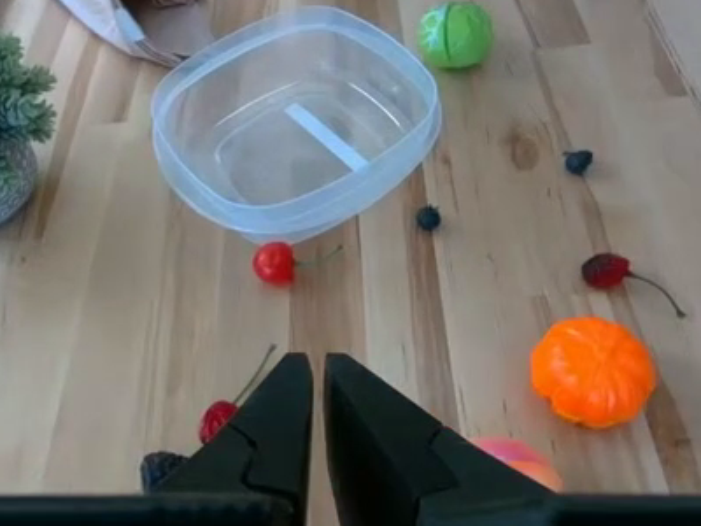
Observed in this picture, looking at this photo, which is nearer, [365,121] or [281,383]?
[281,383]

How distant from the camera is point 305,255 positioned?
35.9 centimetres

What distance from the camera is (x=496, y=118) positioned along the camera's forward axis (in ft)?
1.351

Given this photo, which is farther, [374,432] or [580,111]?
[580,111]

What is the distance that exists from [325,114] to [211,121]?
0.088 meters

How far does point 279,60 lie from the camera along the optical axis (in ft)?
1.514

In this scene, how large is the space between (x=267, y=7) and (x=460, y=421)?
1.315 feet

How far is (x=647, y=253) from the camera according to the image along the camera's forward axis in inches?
13.58

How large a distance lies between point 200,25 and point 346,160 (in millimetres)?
219

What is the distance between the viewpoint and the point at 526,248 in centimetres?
35.1

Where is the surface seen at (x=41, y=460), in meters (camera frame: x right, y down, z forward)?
(-0.173, 0.110, 0.293)

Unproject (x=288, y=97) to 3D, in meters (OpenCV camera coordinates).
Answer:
(-0.049, -0.127, 0.440)

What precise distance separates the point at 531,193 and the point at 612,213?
46 mm

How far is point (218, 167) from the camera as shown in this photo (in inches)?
15.92

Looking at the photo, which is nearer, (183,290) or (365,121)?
(183,290)

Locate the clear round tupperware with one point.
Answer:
(297, 121)

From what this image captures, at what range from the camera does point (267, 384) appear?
88 millimetres

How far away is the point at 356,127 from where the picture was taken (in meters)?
0.415
